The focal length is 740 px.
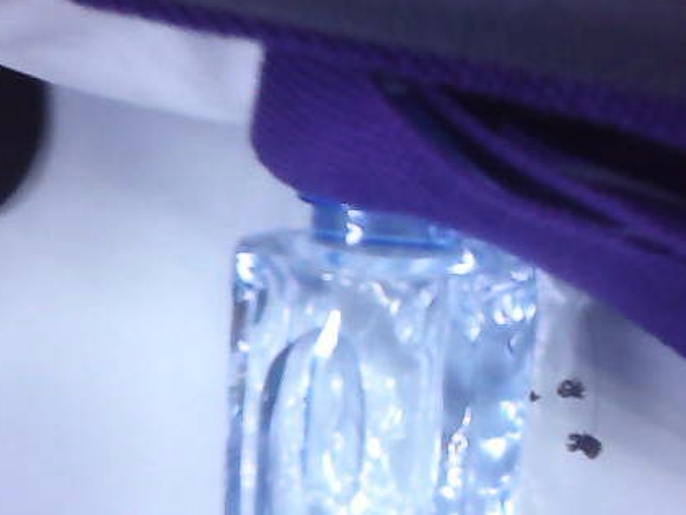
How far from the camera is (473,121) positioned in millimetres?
96

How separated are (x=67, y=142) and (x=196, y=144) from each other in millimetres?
46

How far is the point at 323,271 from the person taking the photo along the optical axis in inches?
5.00

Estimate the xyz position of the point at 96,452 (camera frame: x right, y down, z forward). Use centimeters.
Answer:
(-7.6, 6.0, 22.6)

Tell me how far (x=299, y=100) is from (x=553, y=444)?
9.4cm

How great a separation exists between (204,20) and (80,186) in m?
0.128

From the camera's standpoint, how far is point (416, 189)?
105 mm

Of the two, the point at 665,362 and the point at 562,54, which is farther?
the point at 665,362

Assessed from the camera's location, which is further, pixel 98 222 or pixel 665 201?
pixel 98 222

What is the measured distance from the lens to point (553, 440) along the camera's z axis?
0.511ft

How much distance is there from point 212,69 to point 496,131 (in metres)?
0.062

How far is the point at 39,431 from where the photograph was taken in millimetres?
237

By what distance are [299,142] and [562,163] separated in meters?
0.038

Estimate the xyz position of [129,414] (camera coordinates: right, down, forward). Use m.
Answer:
(-0.063, 0.046, 0.217)

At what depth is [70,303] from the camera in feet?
0.731

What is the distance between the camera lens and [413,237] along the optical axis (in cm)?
12.3

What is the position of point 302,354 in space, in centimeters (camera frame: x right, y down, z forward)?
(-0.7, 1.7, 13.0)

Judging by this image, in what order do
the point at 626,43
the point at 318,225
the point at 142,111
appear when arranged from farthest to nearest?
1. the point at 142,111
2. the point at 318,225
3. the point at 626,43

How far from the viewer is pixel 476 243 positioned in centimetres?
12.3

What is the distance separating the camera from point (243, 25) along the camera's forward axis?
0.098 meters

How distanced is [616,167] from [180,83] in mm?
87

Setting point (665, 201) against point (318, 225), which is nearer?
point (665, 201)

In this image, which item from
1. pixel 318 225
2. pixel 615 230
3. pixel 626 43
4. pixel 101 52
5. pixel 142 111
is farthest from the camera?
pixel 142 111
